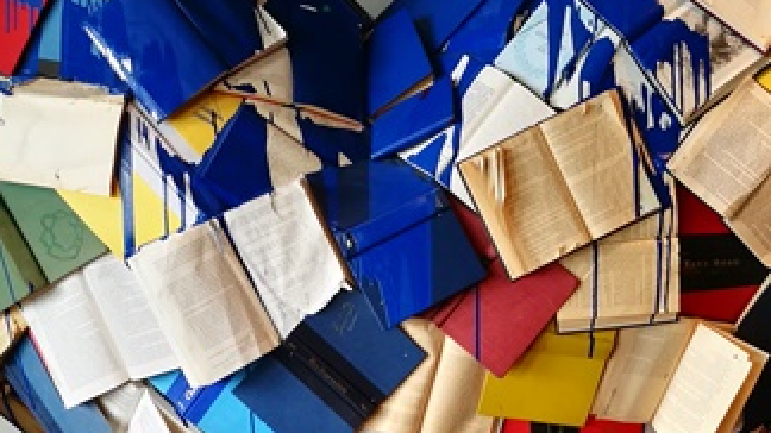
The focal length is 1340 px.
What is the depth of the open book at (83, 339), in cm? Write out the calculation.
Endpoints: (52, 285), (102, 396)
True span: about 21.9 cm
Apparent span = sqrt((102 - 52)^2 + (396 - 285)^2) = 122 px
Distance from the camera = focal length * true span / apparent span = 1340 * 21.9 / 122 = 240.5 cm
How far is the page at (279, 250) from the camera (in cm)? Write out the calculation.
Endpoints: (261, 196), (318, 313)
True span: about 22.6 cm
Apparent span = sqrt((318 - 261)^2 + (313 - 196)^2) = 130 px
Distance from the camera = focal length * true span / apparent span = 1340 * 22.6 / 130 = 233.0 cm
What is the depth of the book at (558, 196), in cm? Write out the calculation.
Endpoints: (482, 221), (641, 145)
True span: about 30.4 cm
Apparent span = sqrt((641 - 482)^2 + (221 - 145)^2) = 176 px
Distance from the camera = focal length * true span / apparent span = 1340 * 30.4 / 176 = 231.5 cm
